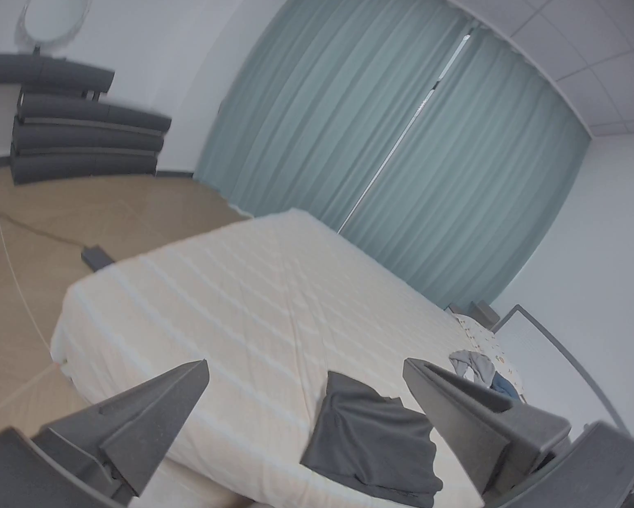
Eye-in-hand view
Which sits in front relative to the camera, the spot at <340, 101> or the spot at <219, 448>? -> the spot at <219, 448>
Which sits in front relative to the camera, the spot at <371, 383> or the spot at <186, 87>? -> the spot at <371, 383>
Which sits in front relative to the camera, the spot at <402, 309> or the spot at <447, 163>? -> the spot at <402, 309>
